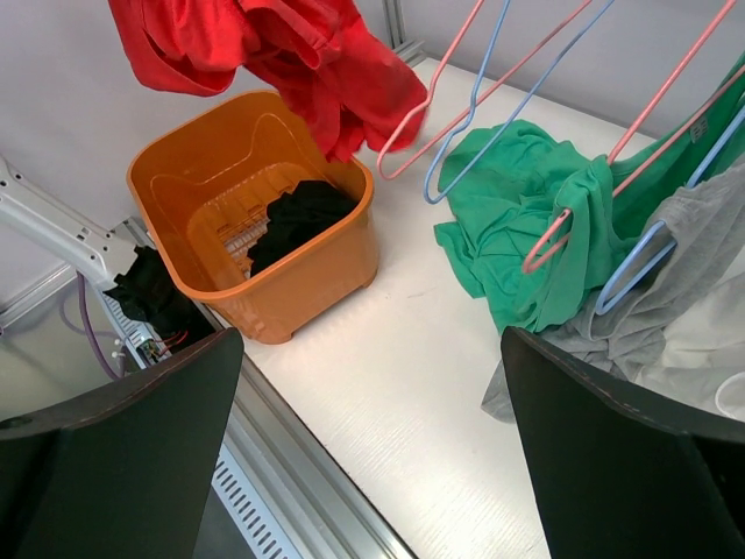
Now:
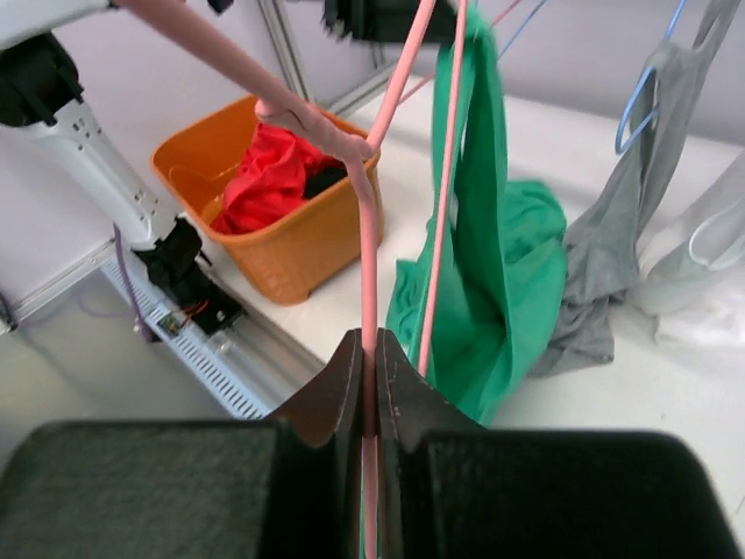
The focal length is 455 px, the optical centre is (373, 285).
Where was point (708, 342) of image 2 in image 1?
hidden
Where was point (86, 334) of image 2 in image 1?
[67, 352]
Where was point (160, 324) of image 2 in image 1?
[140, 349]
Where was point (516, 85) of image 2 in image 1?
[545, 85]
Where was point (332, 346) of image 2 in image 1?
[311, 400]
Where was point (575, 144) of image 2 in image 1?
hidden
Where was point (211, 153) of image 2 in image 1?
[198, 158]
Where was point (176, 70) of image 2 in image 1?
hidden
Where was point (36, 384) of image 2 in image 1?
[15, 405]
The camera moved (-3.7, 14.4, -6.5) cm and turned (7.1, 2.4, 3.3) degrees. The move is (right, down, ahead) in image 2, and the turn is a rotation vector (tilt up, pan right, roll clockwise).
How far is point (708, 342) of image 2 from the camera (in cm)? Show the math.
Match in image 1: hidden, so can't triangulate
Estimated depth ≈ 52.4 cm
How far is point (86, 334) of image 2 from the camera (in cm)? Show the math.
Match in image 1: (67, 352)
Lens distortion: small
With the camera's turn undone = (67, 352) rotated by (-7.1, -2.4, -3.3) degrees = (35, 433)
Parallax in y = 433 − 334 = 99 px
Pixels from centre = 433 − 285 = 148 px
Depth = (focal length × move down − pixels from centre × move ahead) ÷ parallax = (455 × 14.4 − 148 × (-6.5)) ÷ 99 = (6552 − (-962)) ÷ 99 = 7514 ÷ 99 = 75.9 cm
